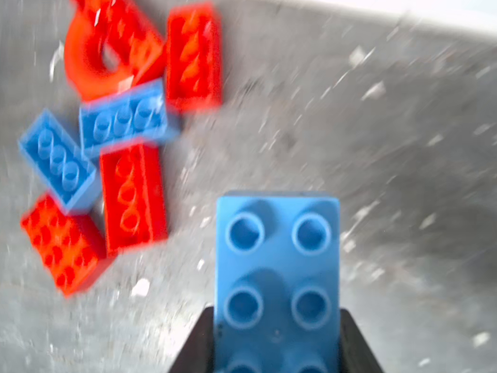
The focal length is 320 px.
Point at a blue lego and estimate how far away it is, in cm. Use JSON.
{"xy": [127, 119], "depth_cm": 21.6}
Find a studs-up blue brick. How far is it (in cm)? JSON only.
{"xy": [278, 231], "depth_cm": 7.9}
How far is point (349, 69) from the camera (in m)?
0.209
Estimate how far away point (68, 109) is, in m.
0.252
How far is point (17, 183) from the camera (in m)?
0.251
